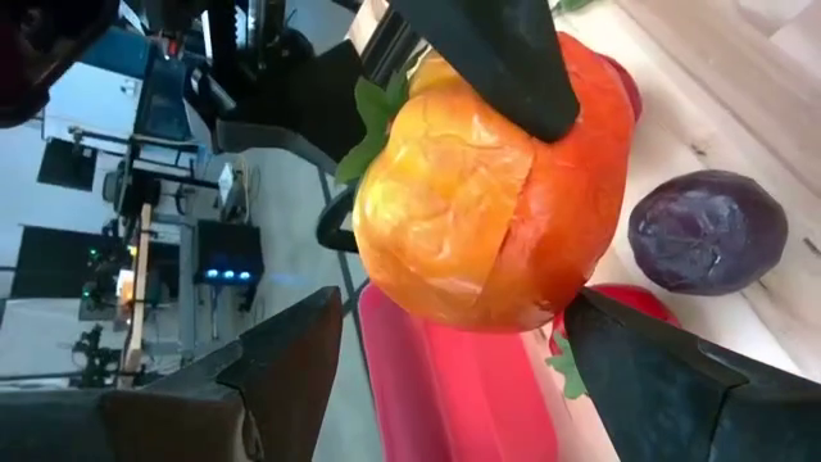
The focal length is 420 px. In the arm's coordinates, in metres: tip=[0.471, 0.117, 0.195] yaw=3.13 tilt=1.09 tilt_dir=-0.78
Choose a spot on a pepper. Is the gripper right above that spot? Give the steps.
Pepper: at (481, 220)
Going straight down, the gripper lands at: (453, 307)
Error right in the picture ≈ 0.029 m
Error up in the picture ≈ 0.012 m
Picture right, in the arm's axes = (cos(yaw), sin(yaw)) = (cos(3.13), sin(3.13)) = (-1.000, 0.012)
Picture up, in the arm's axes = (-sin(yaw), cos(yaw)) = (-0.012, -1.000)
Move = error right × picture right + error up × picture up = 0.029 × (-1.000, 0.012) + 0.012 × (-0.012, -1.000) = (-0.029, -0.012) m
Goal = tip + move = (0.471, 0.117) + (-0.029, -0.012) = (0.442, 0.105) m
Length of the move = √((-0.029)² + (-0.012)²) = 0.031 m
Lined up (within 0.02 m)? 0.031 ≥ 0.02, so no
